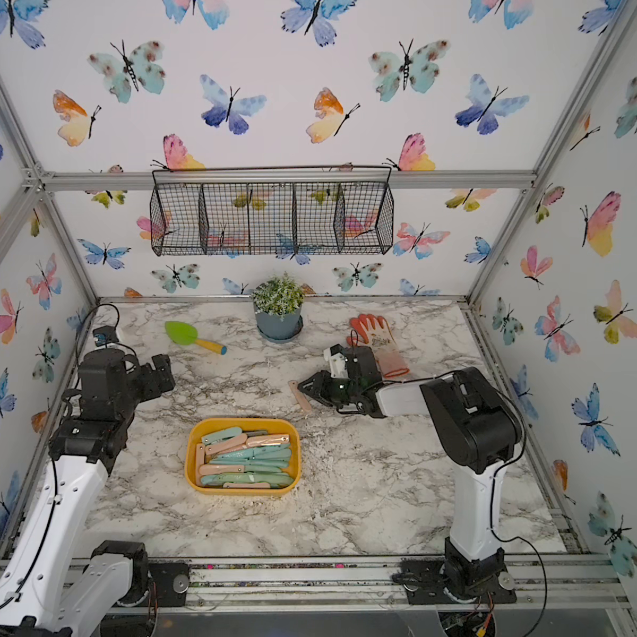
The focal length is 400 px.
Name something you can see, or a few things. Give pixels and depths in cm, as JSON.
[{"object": "green yellow toy trowel", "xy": [183, 333], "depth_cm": 116.1}, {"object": "potted green plant", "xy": [278, 300], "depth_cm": 101.0}, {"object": "aluminium front rail", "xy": [268, 582], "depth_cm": 76.7}]
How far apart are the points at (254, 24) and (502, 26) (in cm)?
46.2
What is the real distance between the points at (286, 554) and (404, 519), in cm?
25.6
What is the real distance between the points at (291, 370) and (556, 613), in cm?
71.5
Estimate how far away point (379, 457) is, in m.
0.917
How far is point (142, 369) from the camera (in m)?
0.681
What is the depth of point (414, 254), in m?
1.160
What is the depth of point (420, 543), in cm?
80.5
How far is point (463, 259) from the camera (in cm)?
117.2
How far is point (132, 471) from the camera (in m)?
0.896
